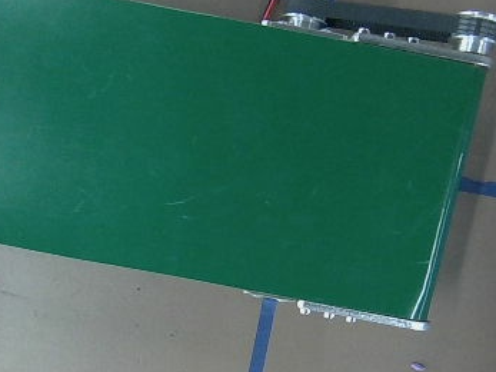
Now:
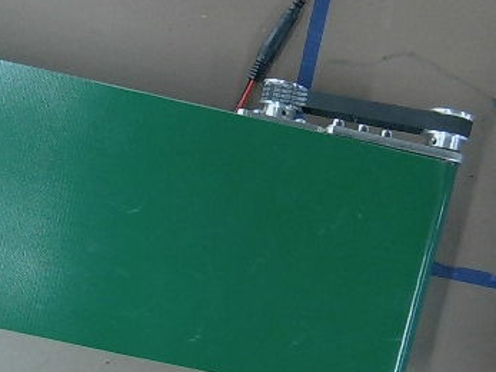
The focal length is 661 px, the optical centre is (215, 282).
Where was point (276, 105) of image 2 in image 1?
[300, 17]
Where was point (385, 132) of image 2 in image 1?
[411, 39]
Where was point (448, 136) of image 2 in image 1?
[476, 40]
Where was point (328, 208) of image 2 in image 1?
[355, 117]
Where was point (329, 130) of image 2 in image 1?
[355, 39]
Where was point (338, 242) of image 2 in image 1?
[366, 152]
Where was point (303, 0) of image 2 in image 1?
out of view
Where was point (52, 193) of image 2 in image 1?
[80, 113]
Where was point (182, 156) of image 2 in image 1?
[208, 70]
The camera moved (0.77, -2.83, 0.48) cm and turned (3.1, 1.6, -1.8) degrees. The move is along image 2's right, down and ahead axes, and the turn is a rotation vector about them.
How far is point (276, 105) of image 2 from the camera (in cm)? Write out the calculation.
In image 1: (300, 17)
Lens distortion: small
With the camera's turn undone = (300, 17) rotated by (-3.1, -1.6, 1.8) degrees = (287, 61)
Shift in y = 61 - 105 = -44 px
Pixels from centre = 61 - 282 = -221 px
Depth = (focal length * move down - pixels from centre * move ahead) / shift = (661 * (-2.83) - (-221) * 0.48) / (-44) = (-1870.63 - (-106.08)) / (-44) = -1764.55 / (-44) = 40.1 cm
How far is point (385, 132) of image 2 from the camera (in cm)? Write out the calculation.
In image 1: (411, 39)
Lens distortion: small
With the camera's turn undone = (411, 39) rotated by (-3.1, -1.6, 1.8) degrees = (395, 86)
Shift in y = 86 - 132 = -46 px
Pixels from centre = 86 - 282 = -196 px
Depth = (focal length * move down - pixels from centre * move ahead) / shift = (661 * (-2.83) - (-196) * 0.48) / (-46) = (-1870.63 - (-94.08)) / (-46) = -1776.55 / (-46) = 38.6 cm
